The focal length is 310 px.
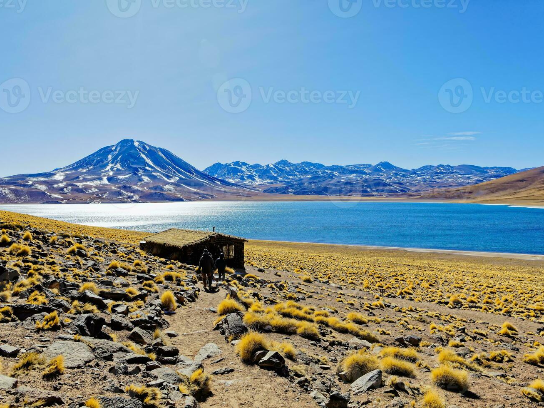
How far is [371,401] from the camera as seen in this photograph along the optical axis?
23.6ft

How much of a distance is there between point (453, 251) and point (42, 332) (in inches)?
2839

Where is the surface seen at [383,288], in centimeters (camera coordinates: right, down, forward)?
(942, 722, 2658)

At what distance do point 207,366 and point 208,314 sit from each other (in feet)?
14.8

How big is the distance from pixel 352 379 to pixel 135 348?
580 centimetres

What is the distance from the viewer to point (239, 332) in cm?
1004

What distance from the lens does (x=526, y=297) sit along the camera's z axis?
2500cm

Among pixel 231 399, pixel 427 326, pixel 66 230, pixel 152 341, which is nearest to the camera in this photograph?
pixel 231 399

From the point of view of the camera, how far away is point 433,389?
8.38 meters

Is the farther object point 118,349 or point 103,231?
point 103,231

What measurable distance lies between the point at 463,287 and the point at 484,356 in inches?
773

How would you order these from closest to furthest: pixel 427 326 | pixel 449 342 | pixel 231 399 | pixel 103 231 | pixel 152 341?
pixel 231 399, pixel 152 341, pixel 449 342, pixel 427 326, pixel 103 231

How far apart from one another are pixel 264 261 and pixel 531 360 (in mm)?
28230

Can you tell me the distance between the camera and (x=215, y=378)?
7.51 meters

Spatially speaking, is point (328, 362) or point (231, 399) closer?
point (231, 399)

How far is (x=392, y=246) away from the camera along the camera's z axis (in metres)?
71.9

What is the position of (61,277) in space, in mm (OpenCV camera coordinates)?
(-8613, 3029, 12456)

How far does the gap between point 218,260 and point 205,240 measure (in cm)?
634

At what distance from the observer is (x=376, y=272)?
117 feet

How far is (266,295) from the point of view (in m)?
18.2

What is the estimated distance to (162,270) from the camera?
20.1m

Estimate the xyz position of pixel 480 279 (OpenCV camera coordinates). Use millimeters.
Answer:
(21966, 8008, 33340)

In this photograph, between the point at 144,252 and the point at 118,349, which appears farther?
the point at 144,252
